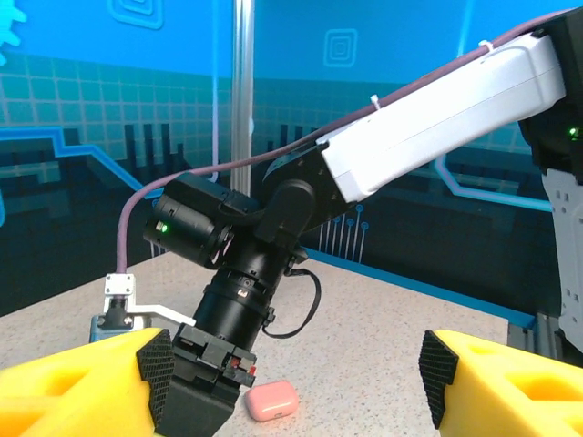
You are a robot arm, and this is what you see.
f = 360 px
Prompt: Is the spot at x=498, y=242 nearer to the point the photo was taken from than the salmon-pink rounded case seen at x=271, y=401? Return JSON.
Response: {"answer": false}

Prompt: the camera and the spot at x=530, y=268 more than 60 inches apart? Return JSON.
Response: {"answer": false}

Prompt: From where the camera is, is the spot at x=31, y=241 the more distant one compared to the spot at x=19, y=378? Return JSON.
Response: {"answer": true}

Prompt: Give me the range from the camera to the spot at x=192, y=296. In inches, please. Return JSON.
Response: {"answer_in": 26.1}

